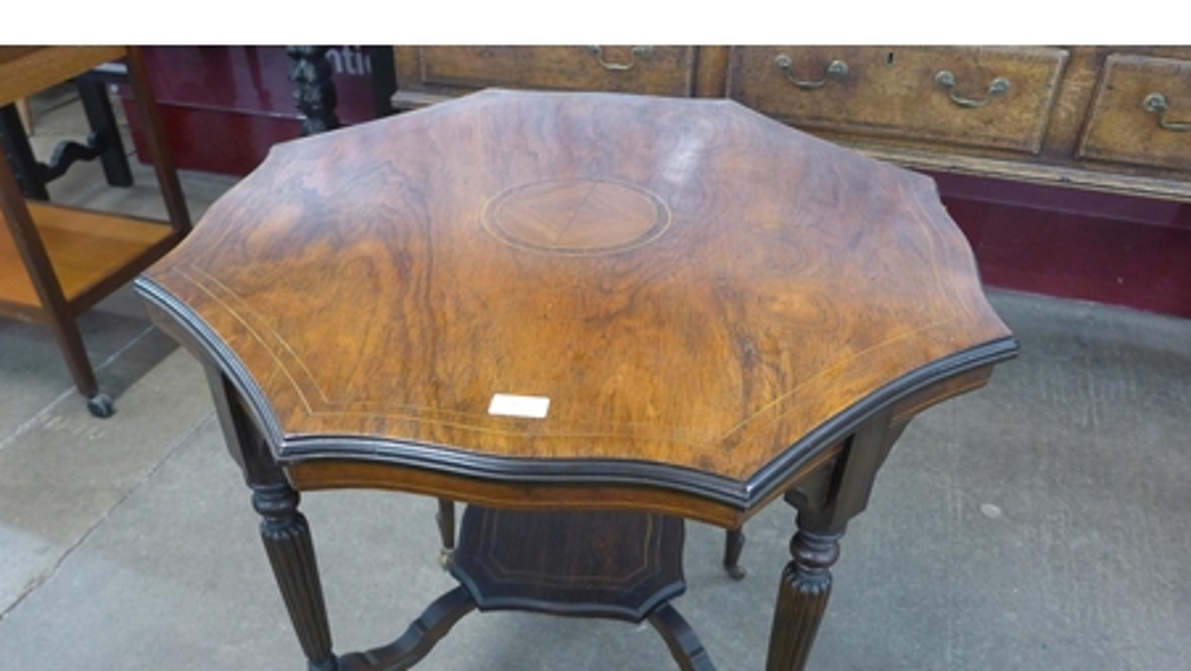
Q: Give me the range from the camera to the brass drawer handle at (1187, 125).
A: ~173 cm
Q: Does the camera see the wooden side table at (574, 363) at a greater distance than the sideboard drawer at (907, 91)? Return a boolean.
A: false
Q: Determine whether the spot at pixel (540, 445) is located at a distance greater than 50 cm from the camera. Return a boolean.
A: true
